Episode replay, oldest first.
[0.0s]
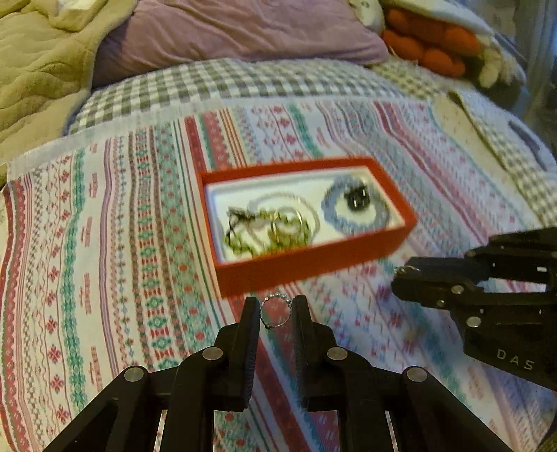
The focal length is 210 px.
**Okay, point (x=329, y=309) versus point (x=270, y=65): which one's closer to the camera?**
point (x=329, y=309)

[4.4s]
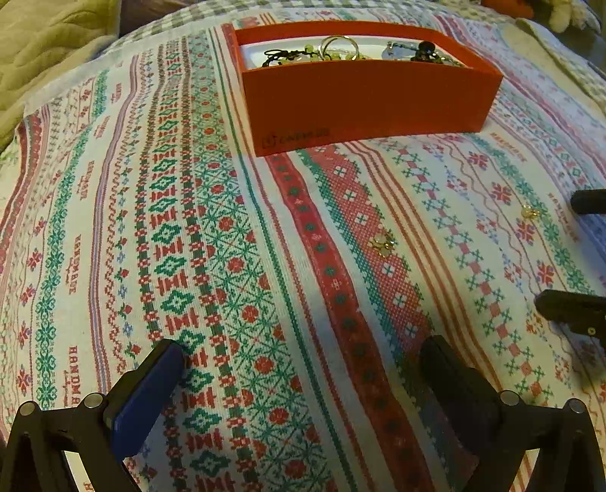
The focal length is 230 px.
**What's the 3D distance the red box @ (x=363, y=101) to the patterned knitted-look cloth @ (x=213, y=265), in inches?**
4.7

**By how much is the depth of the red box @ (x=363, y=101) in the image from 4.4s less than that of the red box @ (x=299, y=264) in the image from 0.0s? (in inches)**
1.9

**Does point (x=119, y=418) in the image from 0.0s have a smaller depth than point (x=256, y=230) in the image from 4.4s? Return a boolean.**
true

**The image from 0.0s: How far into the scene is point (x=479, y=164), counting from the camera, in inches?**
13.5

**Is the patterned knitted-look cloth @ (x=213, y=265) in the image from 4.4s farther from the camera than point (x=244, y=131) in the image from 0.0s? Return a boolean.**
false

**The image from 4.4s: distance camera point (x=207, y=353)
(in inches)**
3.9

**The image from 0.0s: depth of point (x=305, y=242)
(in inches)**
7.7

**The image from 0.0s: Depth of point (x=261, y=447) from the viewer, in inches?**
4.8

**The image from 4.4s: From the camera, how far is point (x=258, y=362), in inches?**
3.8

